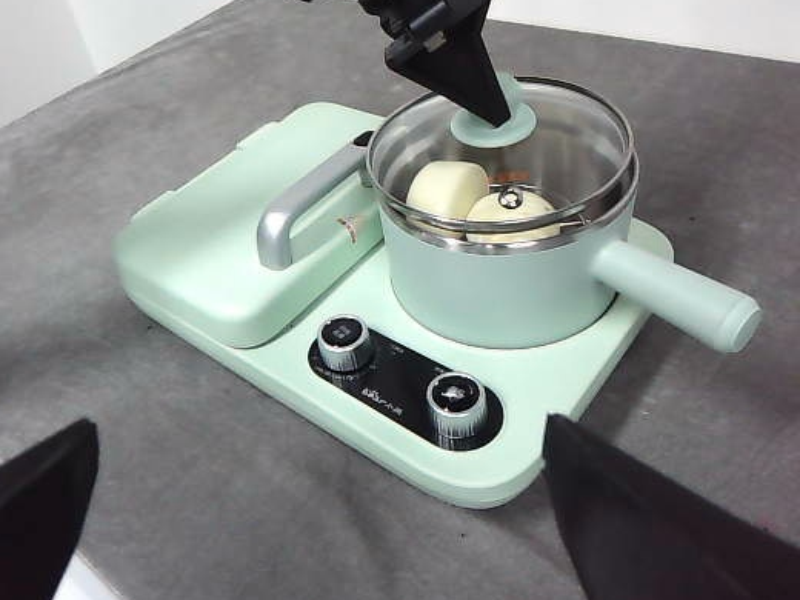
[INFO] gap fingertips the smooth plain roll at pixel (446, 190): 351 mm
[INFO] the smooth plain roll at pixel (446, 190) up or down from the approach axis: down
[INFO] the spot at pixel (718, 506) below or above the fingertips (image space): below
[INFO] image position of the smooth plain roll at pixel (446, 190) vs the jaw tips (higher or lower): higher
